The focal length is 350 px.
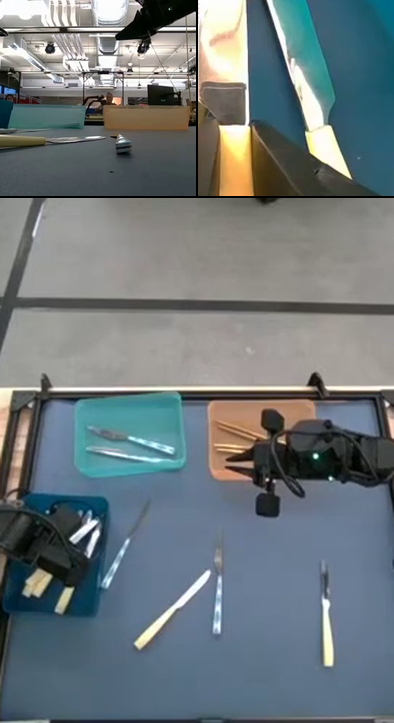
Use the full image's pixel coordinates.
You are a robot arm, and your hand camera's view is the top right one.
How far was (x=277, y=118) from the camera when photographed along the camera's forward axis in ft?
0.457

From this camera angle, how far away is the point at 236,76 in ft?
0.312

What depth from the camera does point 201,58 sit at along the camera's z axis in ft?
0.302

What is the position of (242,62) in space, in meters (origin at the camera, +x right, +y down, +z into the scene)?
(-0.015, -0.010, 0.096)

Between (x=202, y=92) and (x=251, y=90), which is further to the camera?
(x=251, y=90)

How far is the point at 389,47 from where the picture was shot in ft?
0.492

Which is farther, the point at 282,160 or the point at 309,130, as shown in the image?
the point at 309,130

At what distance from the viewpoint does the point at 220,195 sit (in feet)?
0.300

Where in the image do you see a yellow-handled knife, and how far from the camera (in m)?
(221, 15), 0.094 m

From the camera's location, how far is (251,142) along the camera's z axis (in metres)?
0.096

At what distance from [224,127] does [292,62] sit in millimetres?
51

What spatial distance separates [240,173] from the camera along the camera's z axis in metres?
0.092

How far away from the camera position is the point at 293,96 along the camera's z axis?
0.460ft

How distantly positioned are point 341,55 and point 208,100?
0.224 ft

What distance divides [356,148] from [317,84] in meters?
0.031

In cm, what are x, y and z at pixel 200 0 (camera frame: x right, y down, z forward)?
(-2.6, -2.7, 9.2)
